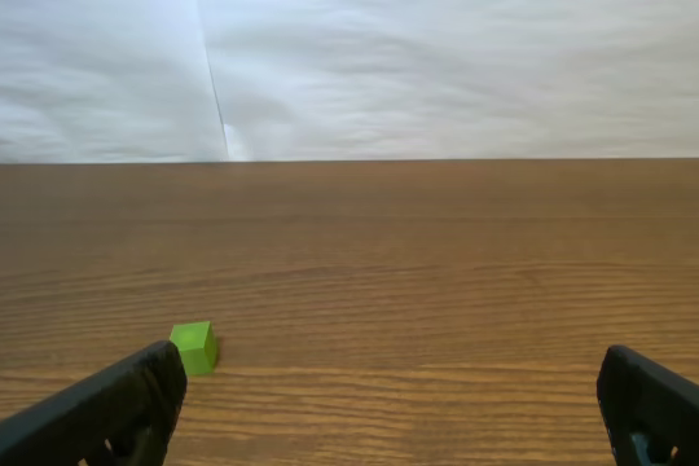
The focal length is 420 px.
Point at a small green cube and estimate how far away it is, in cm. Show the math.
Location: (193, 338)
Edges: (191, 324), (198, 372)
Size in pixels = sqrt((198 - 191)^2 + (372 - 324)^2) = 49 px
Physical size: about 3.5 cm
Depth = focal length * physical size / size in pixels = 420 * 3.5 / 49 = 30.0 cm
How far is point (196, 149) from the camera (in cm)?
61.9
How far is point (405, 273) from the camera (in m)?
0.402
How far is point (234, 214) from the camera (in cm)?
49.6
